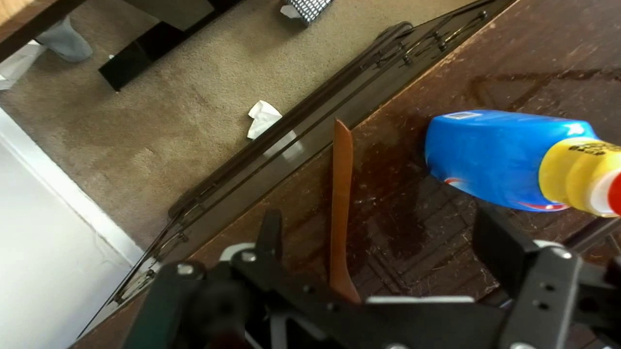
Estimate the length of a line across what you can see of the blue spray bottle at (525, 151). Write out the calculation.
Actual span ≈ 8.1 cm
Edges: (519, 210), (530, 114)
Span in the image = √((530 - 519)² + (210 - 114)²) = 97 px
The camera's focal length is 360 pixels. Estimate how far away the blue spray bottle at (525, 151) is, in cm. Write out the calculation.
Depth = focal length · actual span / span in the image = 360 · 8.1 / 97 = 30.1 cm
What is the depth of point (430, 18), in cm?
115.6
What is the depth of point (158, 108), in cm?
116.5
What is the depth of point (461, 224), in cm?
43.7
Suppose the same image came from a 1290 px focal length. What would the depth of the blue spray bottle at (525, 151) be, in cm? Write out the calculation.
Depth = focal length · actual span / span in the image = 1290 · 8.1 / 97 = 107.7 cm
